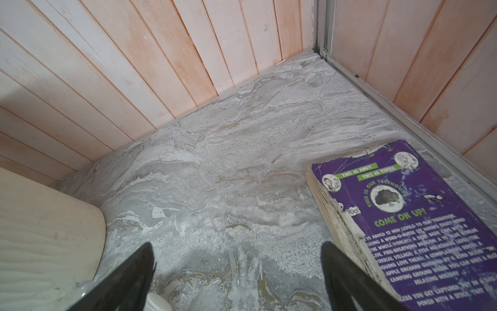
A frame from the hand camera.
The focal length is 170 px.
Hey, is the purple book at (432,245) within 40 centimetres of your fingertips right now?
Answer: yep
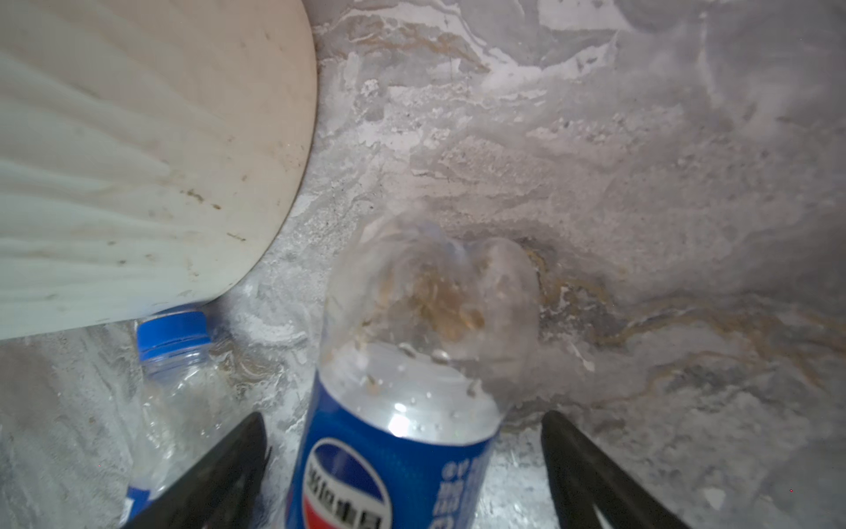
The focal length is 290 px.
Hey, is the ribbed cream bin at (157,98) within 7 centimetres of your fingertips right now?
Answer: nope
